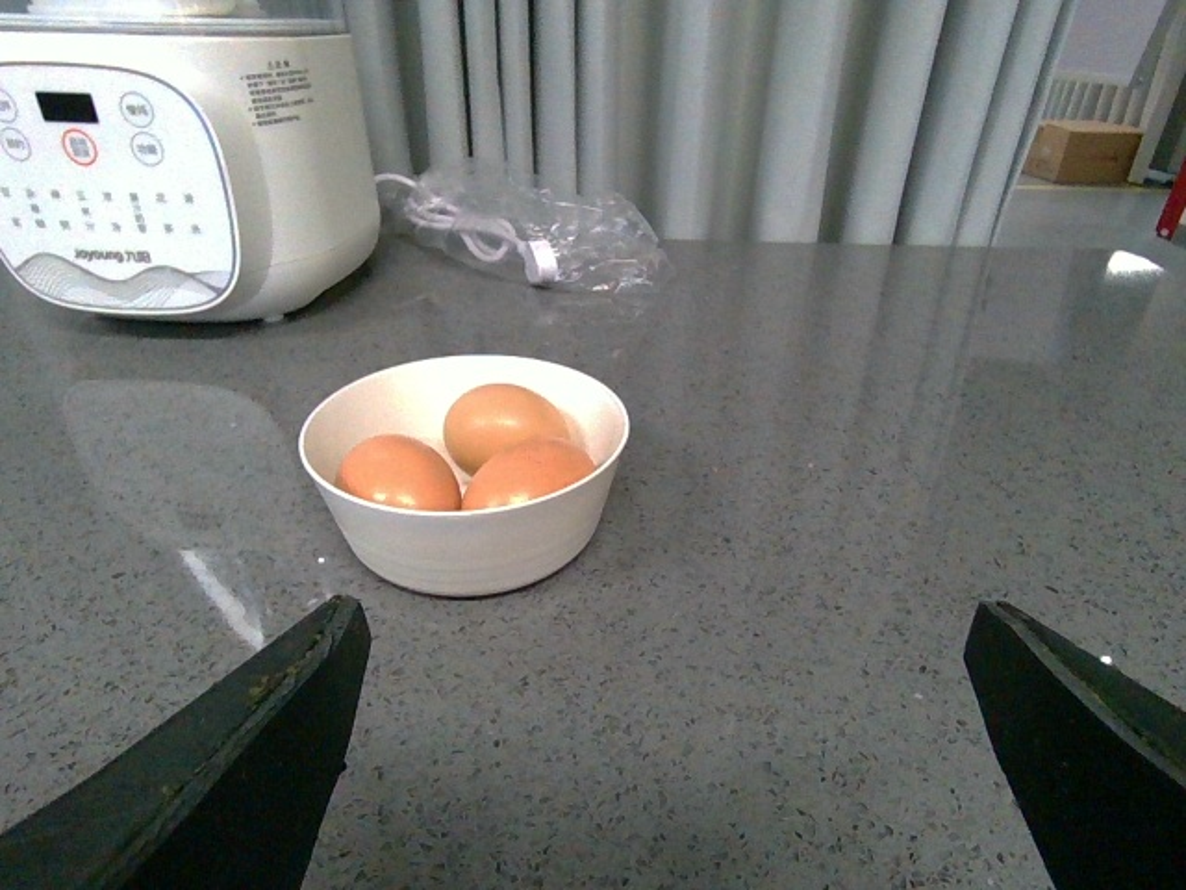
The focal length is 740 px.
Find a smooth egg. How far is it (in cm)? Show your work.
Location: (393, 471)
Opposite edges: (345, 458), (459, 486)
Span in the image = √((459 - 345)² + (486 - 458)²) = 117 px
True span ≈ 4.1 cm
Depth = focal length · true span / span in the image = 740 · 4.1 / 117 = 25.9 cm
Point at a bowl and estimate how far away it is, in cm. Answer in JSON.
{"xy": [479, 551], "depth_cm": 23.4}
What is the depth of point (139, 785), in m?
0.07
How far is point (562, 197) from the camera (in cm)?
59.2
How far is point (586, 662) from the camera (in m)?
0.23
